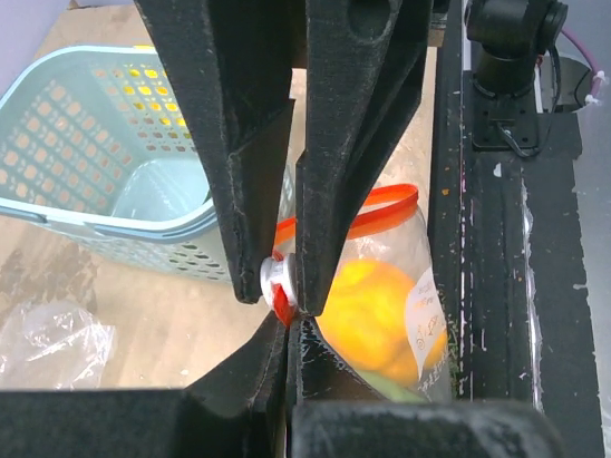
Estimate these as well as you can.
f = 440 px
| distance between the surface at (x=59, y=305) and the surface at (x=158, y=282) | 10 cm. |
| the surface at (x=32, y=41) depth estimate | 80 cm. |
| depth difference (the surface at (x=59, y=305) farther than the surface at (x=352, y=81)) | 34 cm. |
